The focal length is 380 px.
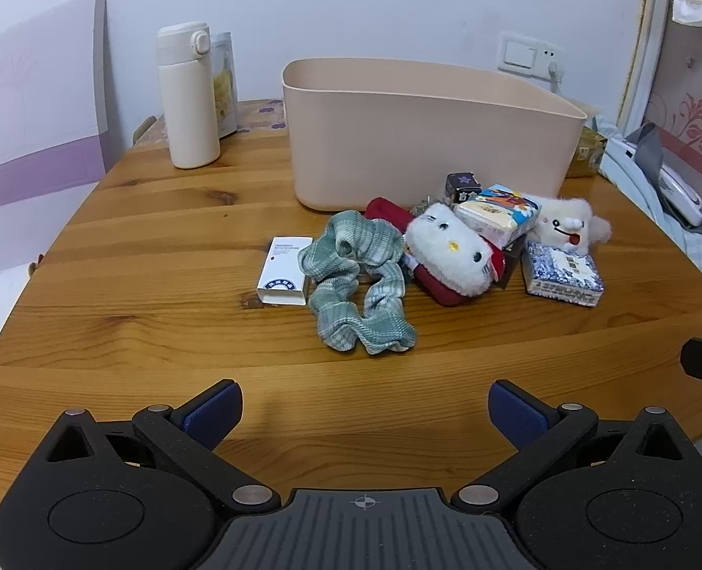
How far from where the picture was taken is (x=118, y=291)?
26.6 centimetres

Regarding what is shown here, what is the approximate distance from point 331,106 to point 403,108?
5.5 centimetres

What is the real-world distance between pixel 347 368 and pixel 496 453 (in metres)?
0.100

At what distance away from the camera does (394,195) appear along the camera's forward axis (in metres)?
0.327

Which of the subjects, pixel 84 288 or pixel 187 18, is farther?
pixel 187 18

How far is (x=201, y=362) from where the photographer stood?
8.74 inches

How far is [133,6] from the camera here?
487 millimetres

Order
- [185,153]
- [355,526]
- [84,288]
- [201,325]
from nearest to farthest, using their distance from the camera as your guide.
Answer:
[355,526]
[201,325]
[84,288]
[185,153]

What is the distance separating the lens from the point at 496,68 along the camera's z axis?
26.42 inches

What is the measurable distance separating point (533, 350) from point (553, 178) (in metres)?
0.193

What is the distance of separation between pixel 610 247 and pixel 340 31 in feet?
1.920

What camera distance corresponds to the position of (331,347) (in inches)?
9.28

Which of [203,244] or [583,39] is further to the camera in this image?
[583,39]

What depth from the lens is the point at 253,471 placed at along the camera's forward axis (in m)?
0.174

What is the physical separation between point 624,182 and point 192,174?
62.7 cm

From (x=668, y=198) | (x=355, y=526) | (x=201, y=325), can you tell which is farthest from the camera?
(x=668, y=198)

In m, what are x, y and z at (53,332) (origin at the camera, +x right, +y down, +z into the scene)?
(-0.232, 0.035, 0.230)

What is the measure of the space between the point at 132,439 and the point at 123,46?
30.61 inches

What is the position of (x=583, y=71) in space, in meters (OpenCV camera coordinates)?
(0.534, -0.505, 0.673)

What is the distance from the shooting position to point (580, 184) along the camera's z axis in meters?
0.452

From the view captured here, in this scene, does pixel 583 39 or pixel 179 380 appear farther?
pixel 583 39

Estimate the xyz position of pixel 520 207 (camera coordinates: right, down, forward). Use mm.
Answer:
(129, -60, 269)

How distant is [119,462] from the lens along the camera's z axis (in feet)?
0.208
